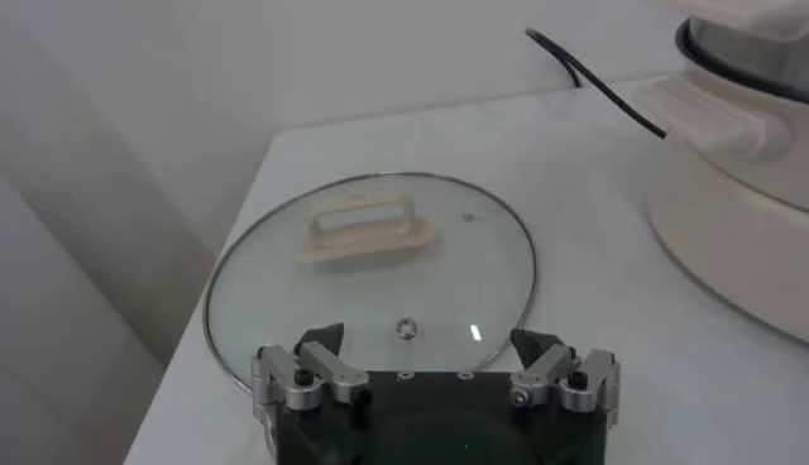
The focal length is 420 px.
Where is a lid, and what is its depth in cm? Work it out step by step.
Location: (395, 255)
Opposite edges: (209, 289), (535, 263)
Span in pixels = √((535 - 209)² + (289 - 263)²) = 327 px
Real span ≈ 27.8 cm
Depth = focal length × real span / span in pixels = 420 × 27.8 / 327 = 35.7 cm
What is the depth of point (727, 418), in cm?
23.3
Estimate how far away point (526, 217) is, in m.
0.392
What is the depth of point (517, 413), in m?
0.142
